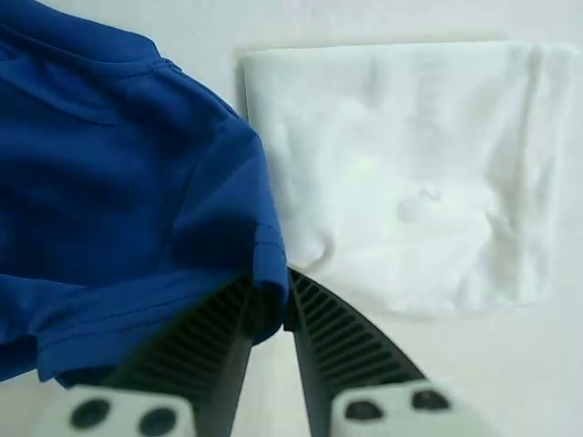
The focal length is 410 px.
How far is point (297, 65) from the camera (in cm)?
20.3
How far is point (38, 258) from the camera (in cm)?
18.8
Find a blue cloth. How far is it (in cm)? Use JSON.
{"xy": [137, 202], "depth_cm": 18.9}
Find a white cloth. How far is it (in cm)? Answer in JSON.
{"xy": [412, 152], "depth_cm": 21.1}
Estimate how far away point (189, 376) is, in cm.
8.7
